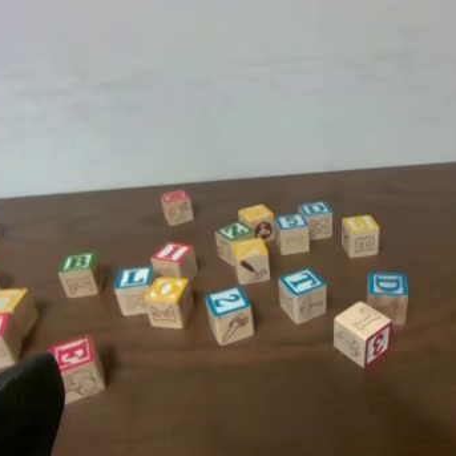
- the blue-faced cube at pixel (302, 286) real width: 1.6 inches
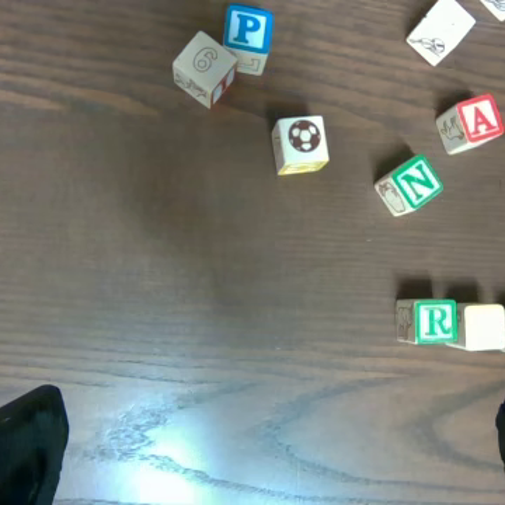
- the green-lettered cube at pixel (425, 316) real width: 1.5 inches
